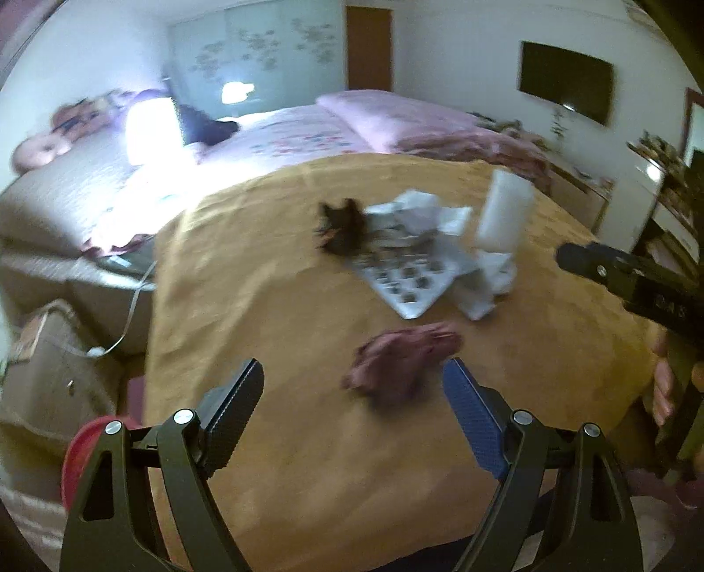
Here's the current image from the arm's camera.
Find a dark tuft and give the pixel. x=341, y=229
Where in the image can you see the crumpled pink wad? x=401, y=365
